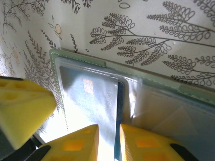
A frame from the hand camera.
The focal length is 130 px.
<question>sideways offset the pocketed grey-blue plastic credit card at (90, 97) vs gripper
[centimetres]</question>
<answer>1.5 cm to the left.</answer>
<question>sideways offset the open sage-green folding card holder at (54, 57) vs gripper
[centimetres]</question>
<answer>5.2 cm to the left.</answer>
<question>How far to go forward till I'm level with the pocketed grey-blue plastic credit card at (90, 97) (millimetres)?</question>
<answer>19 mm.</answer>
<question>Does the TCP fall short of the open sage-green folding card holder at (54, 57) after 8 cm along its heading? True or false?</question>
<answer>False.</answer>
